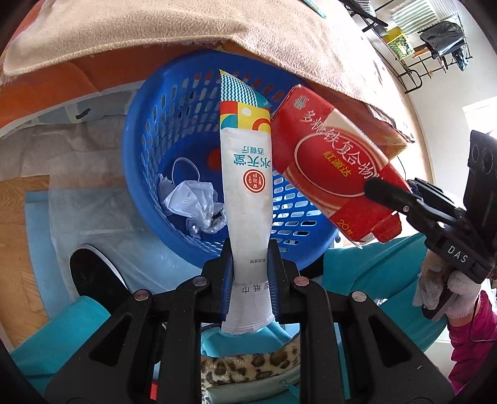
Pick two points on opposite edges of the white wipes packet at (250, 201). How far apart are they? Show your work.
Real span ≈ 2.9 cm
Opposite edges: (224, 202), (272, 201)
Span in pixels = √((272 − 224)² + (202 − 201)²) = 48 px
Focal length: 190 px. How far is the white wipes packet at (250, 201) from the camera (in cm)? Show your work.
Depth = focal length × real span / span in pixels = 190 × 2.9 / 48 = 11.5 cm
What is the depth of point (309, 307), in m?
0.060
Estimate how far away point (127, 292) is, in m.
0.268
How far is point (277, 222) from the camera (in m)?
0.289
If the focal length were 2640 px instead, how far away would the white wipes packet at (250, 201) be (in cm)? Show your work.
Depth = focal length × real span / span in pixels = 2640 × 2.9 / 48 = 159.5 cm
